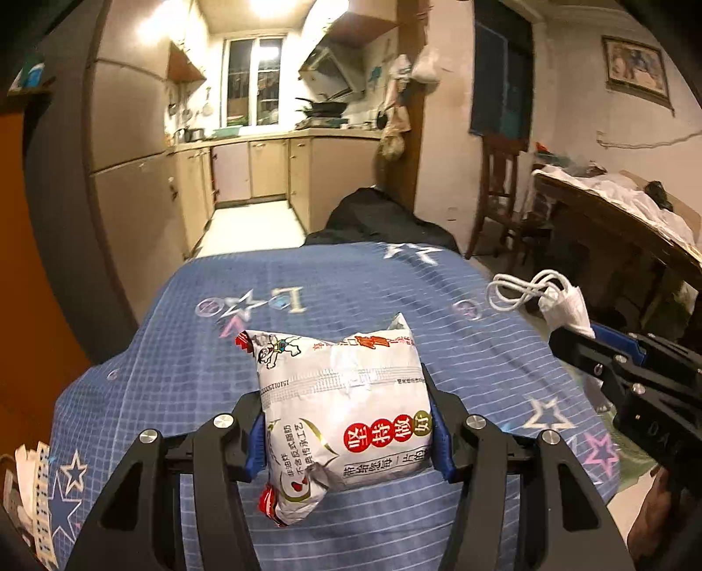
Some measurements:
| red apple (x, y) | no red apple in this image |
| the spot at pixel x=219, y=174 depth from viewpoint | 2.6 m |
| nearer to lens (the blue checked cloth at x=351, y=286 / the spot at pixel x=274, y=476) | the spot at pixel x=274, y=476 |
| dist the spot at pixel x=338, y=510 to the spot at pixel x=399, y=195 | 1.7 m |
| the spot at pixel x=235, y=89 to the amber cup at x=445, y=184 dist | not found |
